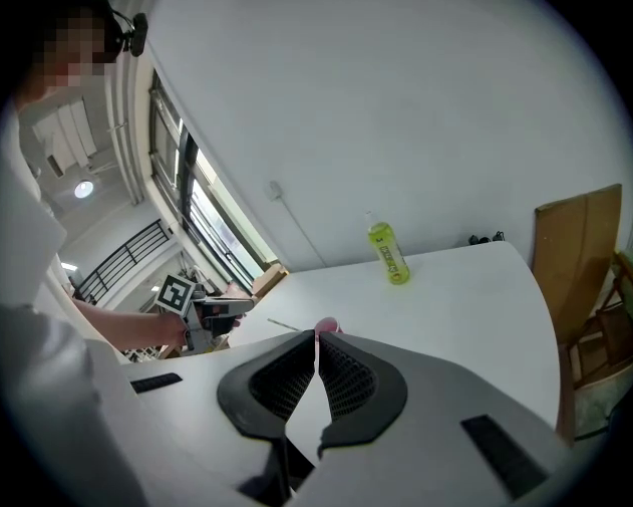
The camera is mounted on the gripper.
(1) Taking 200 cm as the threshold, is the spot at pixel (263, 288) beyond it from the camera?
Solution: nope
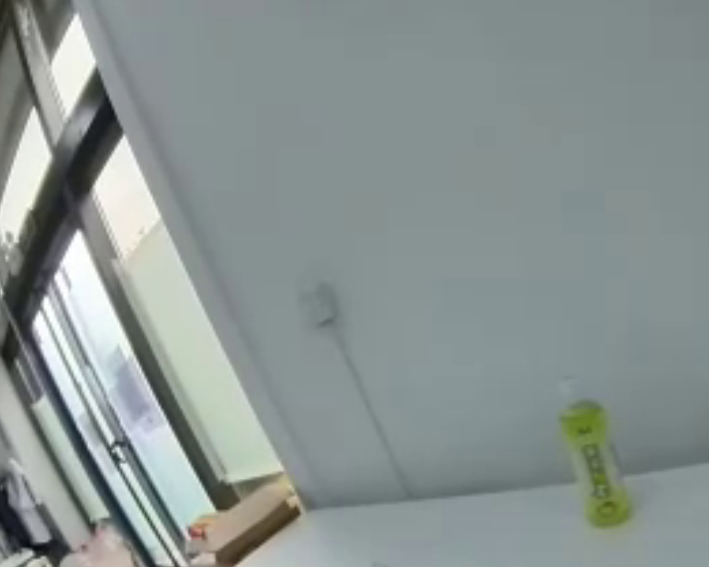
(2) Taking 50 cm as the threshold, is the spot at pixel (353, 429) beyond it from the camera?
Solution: yep
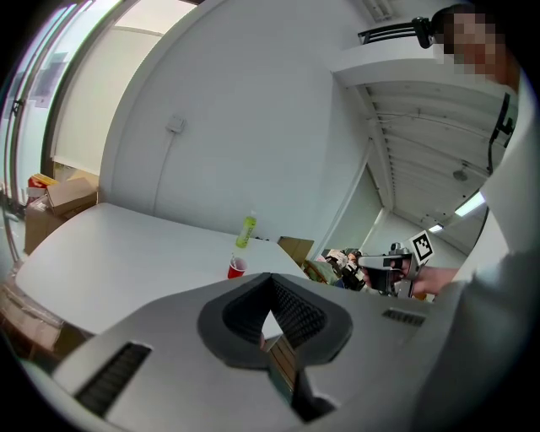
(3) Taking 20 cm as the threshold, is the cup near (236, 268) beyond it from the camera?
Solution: yep
